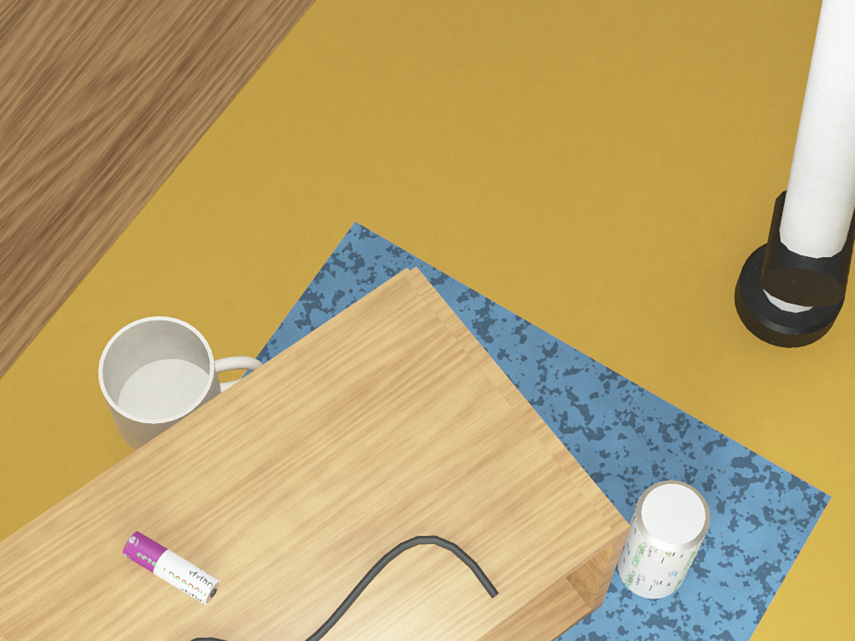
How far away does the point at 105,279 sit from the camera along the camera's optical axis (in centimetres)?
154.9

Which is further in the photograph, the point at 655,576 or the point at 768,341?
the point at 768,341

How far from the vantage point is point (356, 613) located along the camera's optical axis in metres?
1.230

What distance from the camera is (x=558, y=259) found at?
1.559 metres

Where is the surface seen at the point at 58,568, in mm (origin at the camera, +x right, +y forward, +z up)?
(-243, 1240, -164)

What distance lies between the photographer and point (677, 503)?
1335 mm

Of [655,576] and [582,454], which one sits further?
[582,454]

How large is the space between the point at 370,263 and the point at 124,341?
0.222 m

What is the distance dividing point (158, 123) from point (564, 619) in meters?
1.380

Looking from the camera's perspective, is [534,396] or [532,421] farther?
[534,396]

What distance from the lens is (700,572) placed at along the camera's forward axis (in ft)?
4.766

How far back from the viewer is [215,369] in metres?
1.436

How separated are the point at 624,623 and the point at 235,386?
367 millimetres

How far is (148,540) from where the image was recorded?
1232 mm

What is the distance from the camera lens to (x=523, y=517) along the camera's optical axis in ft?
4.123

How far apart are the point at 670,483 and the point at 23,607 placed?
17.98 inches

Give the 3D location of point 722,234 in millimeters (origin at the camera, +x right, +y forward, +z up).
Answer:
(246, 1569, 71)

